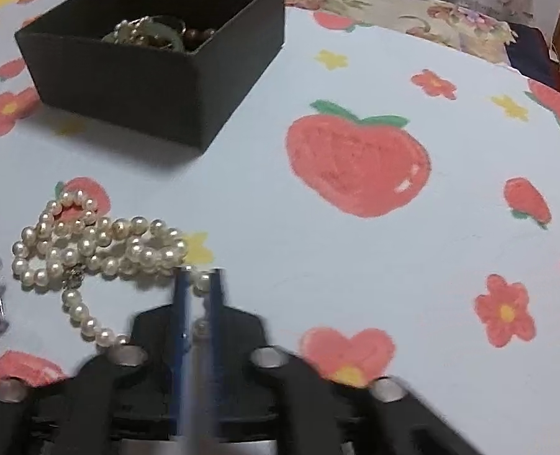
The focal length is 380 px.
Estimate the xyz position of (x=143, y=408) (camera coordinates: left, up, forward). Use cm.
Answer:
(2.6, -3.9, 7.0)

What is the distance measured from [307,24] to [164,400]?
0.298 metres

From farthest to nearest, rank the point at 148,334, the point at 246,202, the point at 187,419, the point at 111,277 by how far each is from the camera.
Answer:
the point at 246,202 → the point at 111,277 → the point at 187,419 → the point at 148,334

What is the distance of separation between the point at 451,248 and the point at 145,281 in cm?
13.6

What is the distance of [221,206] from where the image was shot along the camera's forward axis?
171 millimetres

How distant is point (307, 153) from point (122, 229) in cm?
10.0

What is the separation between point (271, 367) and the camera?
3.17 inches

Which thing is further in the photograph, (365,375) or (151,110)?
(151,110)

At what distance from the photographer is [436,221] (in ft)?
0.574

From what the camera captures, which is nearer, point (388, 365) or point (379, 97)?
point (388, 365)

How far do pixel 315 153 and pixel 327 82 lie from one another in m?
0.068

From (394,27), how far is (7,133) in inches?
40.63

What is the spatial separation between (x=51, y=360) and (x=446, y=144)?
0.227 m

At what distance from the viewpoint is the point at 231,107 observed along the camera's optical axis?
205mm

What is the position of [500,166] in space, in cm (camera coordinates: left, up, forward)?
(-13.5, 3.2, 20.1)

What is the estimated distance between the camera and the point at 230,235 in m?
0.163

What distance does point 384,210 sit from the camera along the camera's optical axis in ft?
0.579

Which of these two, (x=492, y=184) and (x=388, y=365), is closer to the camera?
(x=388, y=365)

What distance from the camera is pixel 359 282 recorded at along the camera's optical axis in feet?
0.506

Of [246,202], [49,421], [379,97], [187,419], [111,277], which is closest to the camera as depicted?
[49,421]

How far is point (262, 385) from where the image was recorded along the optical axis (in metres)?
0.080

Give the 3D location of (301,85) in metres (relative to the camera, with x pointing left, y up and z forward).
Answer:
(-0.016, 0.088, 0.230)

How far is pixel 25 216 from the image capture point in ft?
0.518
